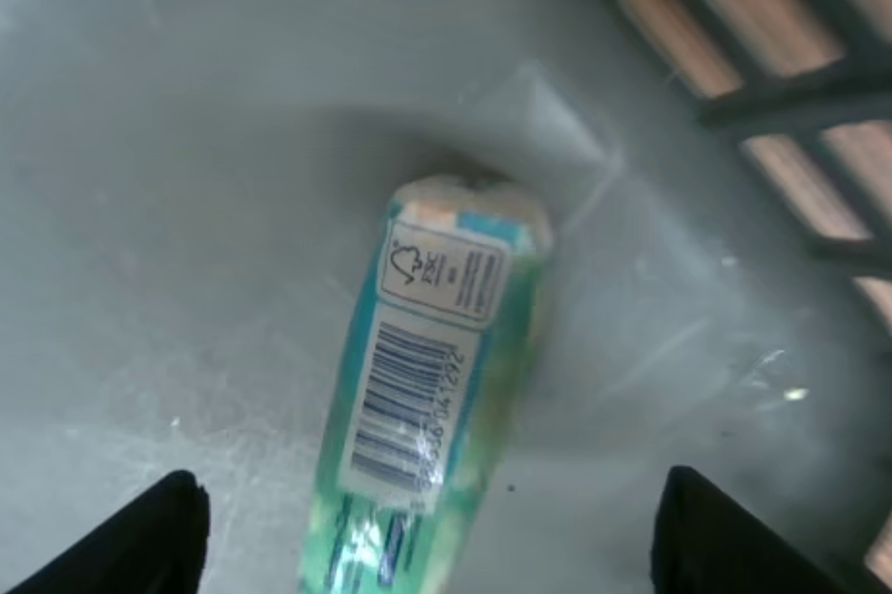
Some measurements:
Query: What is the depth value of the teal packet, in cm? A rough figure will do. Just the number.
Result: 10
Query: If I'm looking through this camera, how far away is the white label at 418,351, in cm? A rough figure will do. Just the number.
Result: 10
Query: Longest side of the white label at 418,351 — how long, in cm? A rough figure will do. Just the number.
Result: 3
